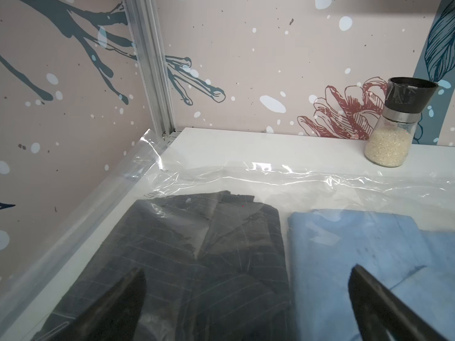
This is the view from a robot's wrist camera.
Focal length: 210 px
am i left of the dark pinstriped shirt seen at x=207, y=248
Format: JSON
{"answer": false}
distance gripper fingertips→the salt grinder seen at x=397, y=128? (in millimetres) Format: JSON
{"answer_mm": 346}
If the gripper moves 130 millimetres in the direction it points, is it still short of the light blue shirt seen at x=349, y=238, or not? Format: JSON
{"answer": false}
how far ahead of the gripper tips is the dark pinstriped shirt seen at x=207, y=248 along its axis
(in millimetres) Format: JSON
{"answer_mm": 87}
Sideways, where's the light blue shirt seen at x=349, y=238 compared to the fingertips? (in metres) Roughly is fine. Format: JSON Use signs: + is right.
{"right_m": 0.11}
